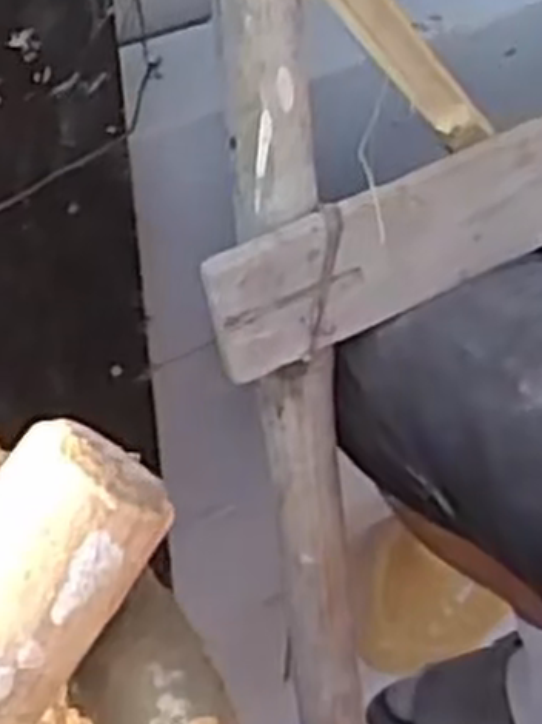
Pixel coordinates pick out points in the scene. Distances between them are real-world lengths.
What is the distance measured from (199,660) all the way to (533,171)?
0.46 m

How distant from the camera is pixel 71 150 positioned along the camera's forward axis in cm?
58.9

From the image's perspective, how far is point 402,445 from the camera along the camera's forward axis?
0.67 meters

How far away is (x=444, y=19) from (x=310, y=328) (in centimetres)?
21.3

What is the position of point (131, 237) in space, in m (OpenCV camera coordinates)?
(-0.076, -0.069, 0.658)

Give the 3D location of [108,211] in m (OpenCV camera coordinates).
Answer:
(-0.086, -0.080, 0.636)

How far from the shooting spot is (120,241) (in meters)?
0.66

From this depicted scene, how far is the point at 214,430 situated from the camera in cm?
89.1

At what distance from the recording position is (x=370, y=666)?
4.084ft

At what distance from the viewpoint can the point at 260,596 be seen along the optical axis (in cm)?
115.6

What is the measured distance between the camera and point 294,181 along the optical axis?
607 millimetres

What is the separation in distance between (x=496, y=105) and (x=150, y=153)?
245mm

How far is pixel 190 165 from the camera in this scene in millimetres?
668

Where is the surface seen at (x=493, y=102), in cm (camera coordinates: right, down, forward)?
(14.4, -16.8, 75.9)

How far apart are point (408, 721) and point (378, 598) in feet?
1.13

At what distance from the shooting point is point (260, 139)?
0.59m
